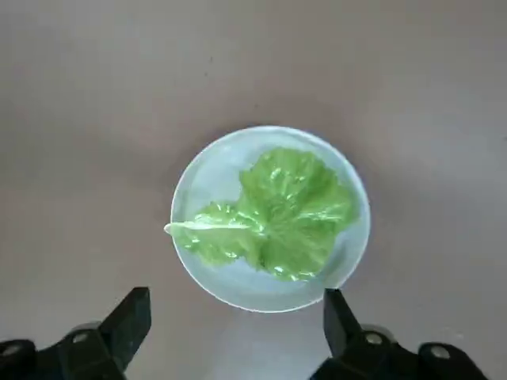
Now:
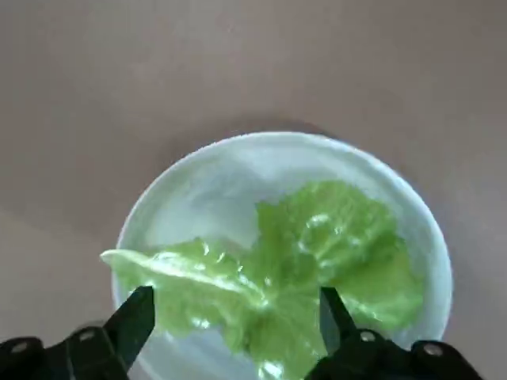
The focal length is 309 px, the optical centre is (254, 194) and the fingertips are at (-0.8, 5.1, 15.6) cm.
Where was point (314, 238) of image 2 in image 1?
[277, 183]
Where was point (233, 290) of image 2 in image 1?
[241, 227]
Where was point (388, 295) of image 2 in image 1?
[332, 204]
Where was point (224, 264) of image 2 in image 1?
[230, 212]
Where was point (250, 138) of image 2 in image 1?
[226, 138]
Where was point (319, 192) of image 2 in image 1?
[271, 157]
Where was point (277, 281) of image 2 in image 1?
[266, 214]
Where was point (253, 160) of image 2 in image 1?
[230, 149]
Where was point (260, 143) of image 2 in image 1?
[232, 139]
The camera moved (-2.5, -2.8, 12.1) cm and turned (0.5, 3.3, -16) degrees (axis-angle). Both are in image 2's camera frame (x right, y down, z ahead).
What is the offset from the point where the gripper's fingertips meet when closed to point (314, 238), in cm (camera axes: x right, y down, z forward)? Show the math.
Match in image 1: (277, 183)
Lens distortion: small
Corrected for the turn = (277, 183) rotated by (-0.5, -3.3, 16) degrees = (261, 190)
Parallax in x = 261 - 314 = -53 px
Pixels from centre = 261 - 254 = 7 px
Depth = (focal length * move right - pixels from centre * move ahead) / parallax = (309 * (-2.5) - 7 * 12.1) / (-53) = (-772.5 - 84.7) / (-53) = -857.2 / (-53) = 16.2 cm
Right of the camera = (x - centre x) * depth / focal length = (314 - 254) * 16.2 / 309 = 3.1 cm
Down from the camera = (y - centre y) * depth / focal length = (238 - 194) * 16.2 / 309 = 2.3 cm
Offset = (right, down, depth) - fingertips = (3.1, 2.3, 16.2) - (-0.8, 5.1, 15.6) = (3.9, -2.8, 0.6) cm
Between the fingers? no
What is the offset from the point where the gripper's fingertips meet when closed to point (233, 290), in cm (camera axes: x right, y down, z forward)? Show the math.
Match in image 1: (241, 227)
Lens distortion: small
Corrected for the turn = (241, 227) rotated by (-0.5, -3.3, 16) degrees = (214, 222)
Parallax in y = 222 - 290 = -68 px
Pixels from centre = 222 - 194 = 28 px
Depth = (focal length * move down - pixels from centre * move ahead) / parallax = (309 * (-2.8) - 28 * 12.1) / (-68) = (-865.2 - 338.8) / (-68) = -1204 / (-68) = 17.7 cm
Right of the camera = (x - centre x) * depth / focal length = (233 - 254) * 17.7 / 309 = -1.2 cm
Down from the camera = (y - centre y) * depth / focal length = (290 - 194) * 17.7 / 309 = 5.5 cm
Offset = (right, down, depth) - fingertips = (-1.2, 5.5, 17.7) - (-0.8, 5.1, 15.6) = (-0.4, 0.4, 2.1) cm
Between the fingers? no
